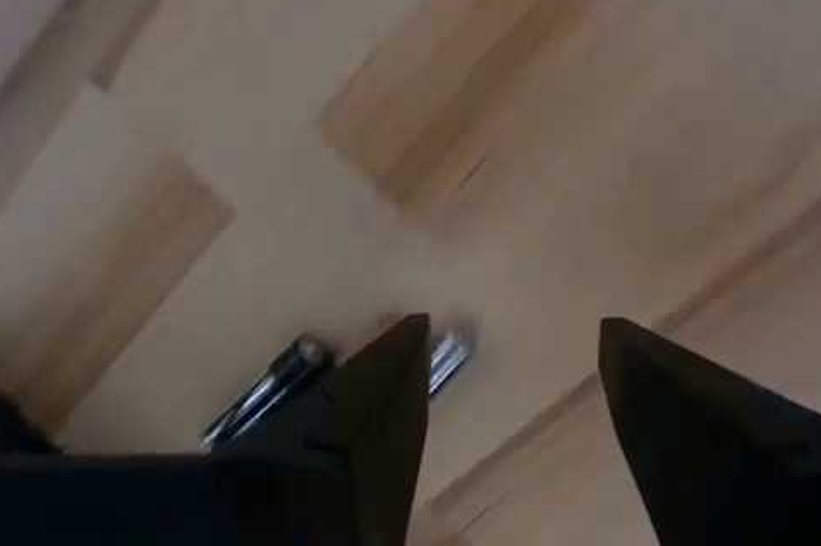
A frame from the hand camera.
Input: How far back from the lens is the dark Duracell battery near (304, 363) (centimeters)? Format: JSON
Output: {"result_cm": 15.0}
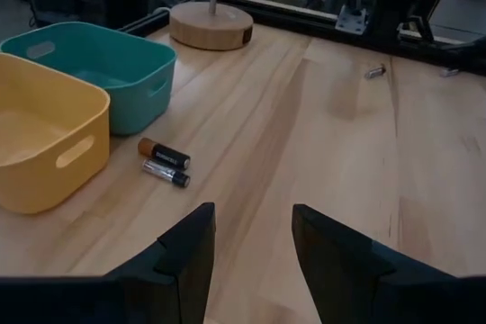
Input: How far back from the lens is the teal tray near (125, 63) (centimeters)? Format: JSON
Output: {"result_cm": 33.4}
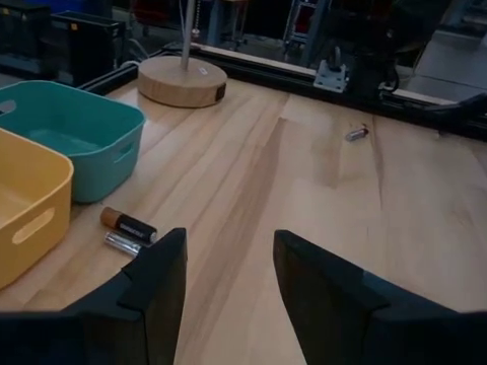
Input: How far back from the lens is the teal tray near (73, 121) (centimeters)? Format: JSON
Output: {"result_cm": 36.1}
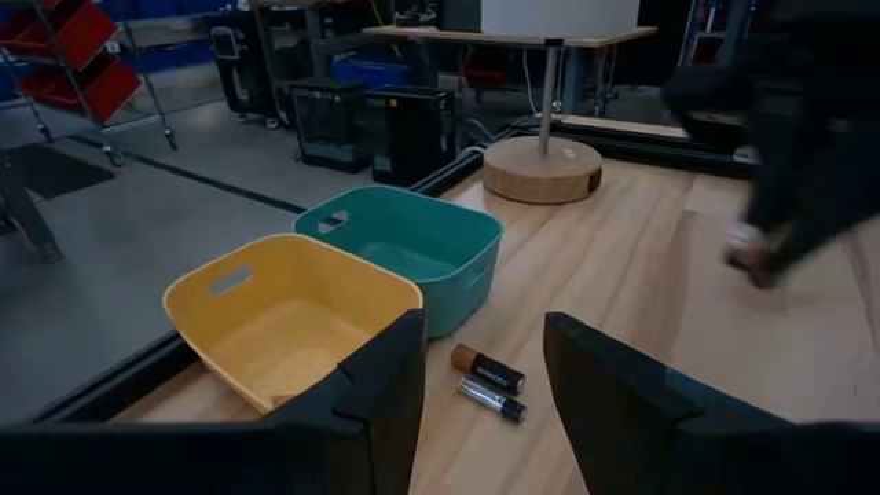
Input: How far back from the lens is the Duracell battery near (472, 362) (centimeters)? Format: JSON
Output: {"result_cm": 28.5}
